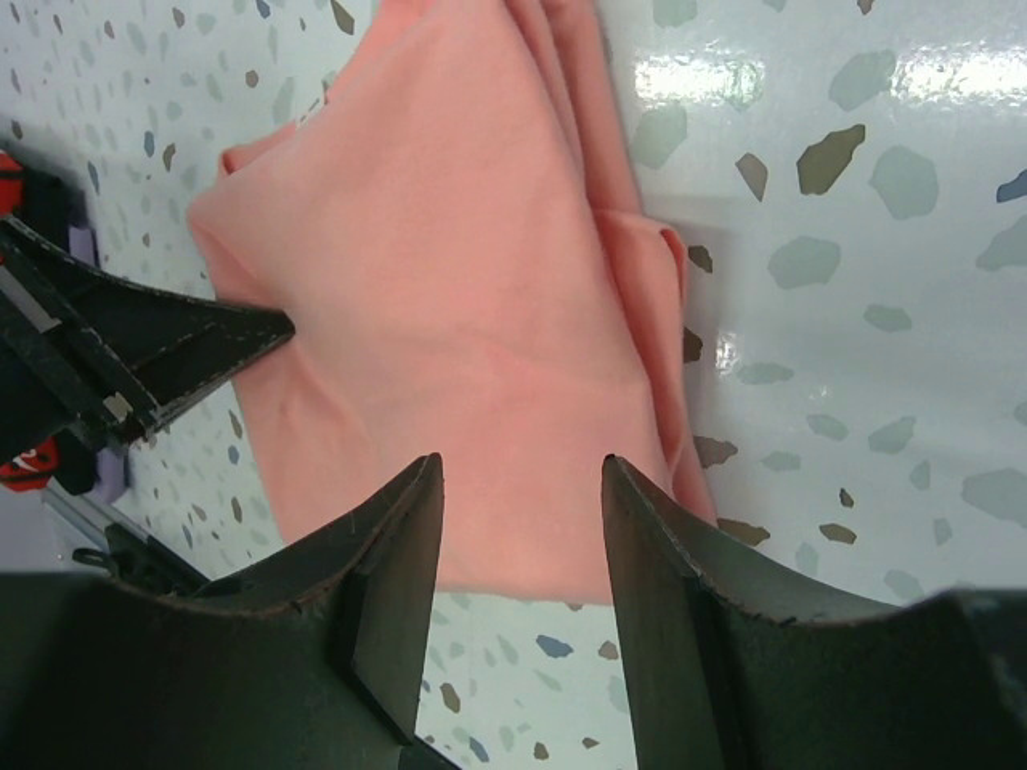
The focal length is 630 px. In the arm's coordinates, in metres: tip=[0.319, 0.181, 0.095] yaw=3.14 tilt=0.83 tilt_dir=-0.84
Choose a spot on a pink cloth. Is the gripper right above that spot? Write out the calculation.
Pink cloth: at (469, 268)
Spot straight below the gripper: (639, 407)
Offset right in the image ≈ -0.065 m
Offset up in the image ≈ 0.039 m
Image right, in the arm's axes = (cos(yaw), sin(yaw)) = (cos(3.14), sin(3.14)) = (-1.000, 0.002)
Image up, in the arm's axes = (-sin(yaw), cos(yaw)) = (-0.002, -1.000)
Move = offset right × image right + offset up × image up = -0.065 × (-1.000, 0.002) + 0.039 × (-0.002, -1.000) = (0.065, -0.039) m
Goal = tip + move = (0.319, 0.181) + (0.065, -0.039) = (0.384, 0.142) m
Length of the move = √(0.065² + (-0.039)²) = 0.076 m
Lined up (within 0.02 m)? 0.076 ≥ 0.02, so no
